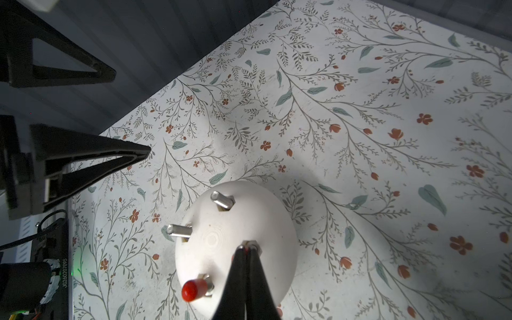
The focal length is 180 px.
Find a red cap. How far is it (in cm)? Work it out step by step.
Pixel: (194, 289)
Opposite edges: (182, 294), (207, 283)
Size in the image = sqrt((207 - 182)**2 + (294 - 283)**2) = 27 px
Actual size ~ 1.6 cm
Depth = focal length * actual size / size in the image = 180 * 1.6 / 27 = 10.7 cm
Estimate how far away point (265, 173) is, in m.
0.268
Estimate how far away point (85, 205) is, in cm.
34.5
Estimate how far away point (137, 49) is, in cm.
38.0
